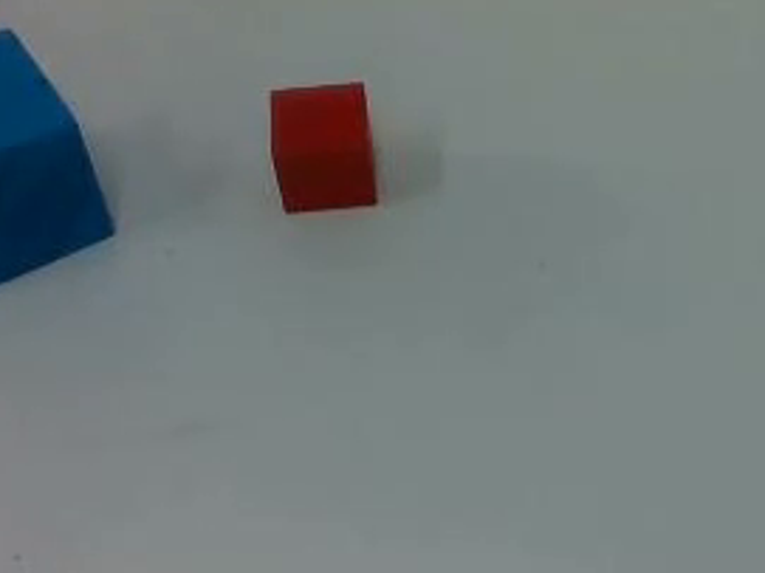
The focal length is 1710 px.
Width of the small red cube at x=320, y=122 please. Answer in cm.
3.0 cm
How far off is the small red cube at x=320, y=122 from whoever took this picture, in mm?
536 mm
